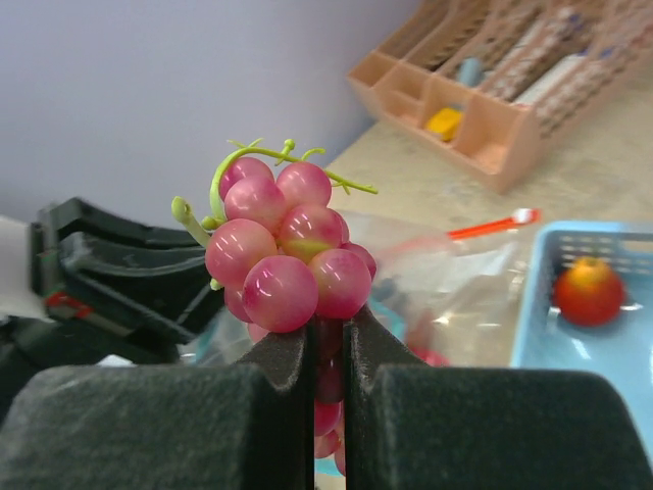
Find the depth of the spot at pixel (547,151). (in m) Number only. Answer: 0.50
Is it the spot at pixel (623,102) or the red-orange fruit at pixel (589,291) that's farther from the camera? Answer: spot at pixel (623,102)
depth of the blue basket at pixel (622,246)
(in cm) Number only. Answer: 36
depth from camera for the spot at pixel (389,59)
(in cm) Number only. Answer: 63
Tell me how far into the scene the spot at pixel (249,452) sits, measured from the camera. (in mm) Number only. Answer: 34
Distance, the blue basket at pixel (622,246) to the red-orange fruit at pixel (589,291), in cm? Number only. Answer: 6
